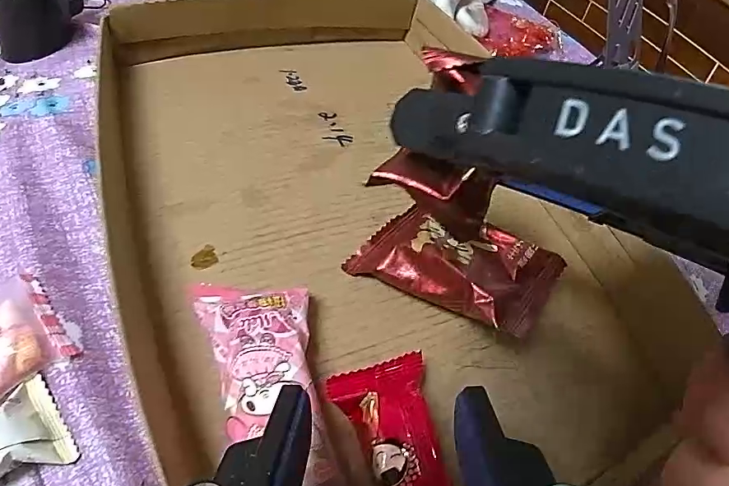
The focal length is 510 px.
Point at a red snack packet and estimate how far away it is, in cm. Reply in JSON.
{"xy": [495, 281], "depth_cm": 18.8}
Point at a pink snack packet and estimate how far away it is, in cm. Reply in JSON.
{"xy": [257, 333], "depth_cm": 15.4}
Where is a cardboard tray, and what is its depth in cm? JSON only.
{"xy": [244, 110], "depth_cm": 24.7}
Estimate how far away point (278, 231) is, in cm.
20.5
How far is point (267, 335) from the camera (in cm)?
15.5
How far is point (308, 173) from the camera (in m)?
0.228
